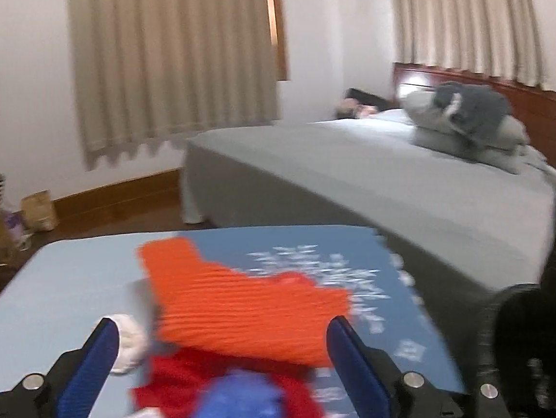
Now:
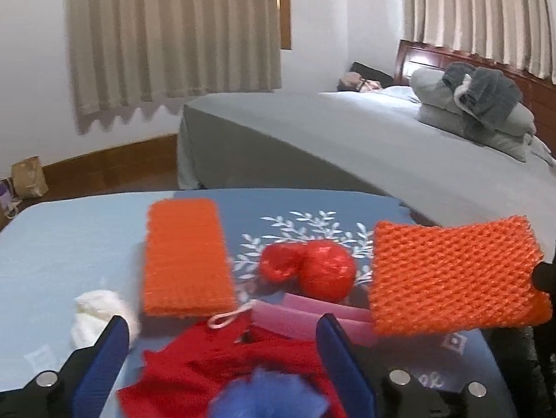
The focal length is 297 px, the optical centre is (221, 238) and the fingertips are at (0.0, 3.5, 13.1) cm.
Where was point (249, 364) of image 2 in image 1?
[230, 365]
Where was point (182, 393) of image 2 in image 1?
[180, 387]
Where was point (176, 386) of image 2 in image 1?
[175, 382]
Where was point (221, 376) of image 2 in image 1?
[208, 374]
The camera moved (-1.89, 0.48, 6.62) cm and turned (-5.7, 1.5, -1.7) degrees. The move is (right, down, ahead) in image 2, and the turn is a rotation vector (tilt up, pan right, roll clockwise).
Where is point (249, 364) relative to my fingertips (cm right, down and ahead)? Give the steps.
Match in image 1: (230, 365)
Lens distortion: too large to triangulate
Depth ≈ 15.6 cm
Right of the camera ≈ 1.6 cm
Down from the camera ≈ 7.1 cm
From the fingertips = (right, down, depth) - fingertips = (1.6, 7.1, 15.6) - (0.0, 3.5, 13.1) = (1.6, 3.6, 2.5) cm
Would the fingertips close on that exact spot? no
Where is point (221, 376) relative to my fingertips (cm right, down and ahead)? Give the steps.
Match in image 1: (208, 374)
Lens distortion: too large to triangulate
Depth ≈ 15.7 cm
Right of the camera ≈ 0.0 cm
Down from the camera ≈ 7.9 cm
From the fingertips = (right, down, depth) - fingertips = (0.0, 7.9, 15.7) - (0.0, 3.5, 13.1) = (0.0, 4.4, 2.6) cm
Would the fingertips close on that exact spot? no
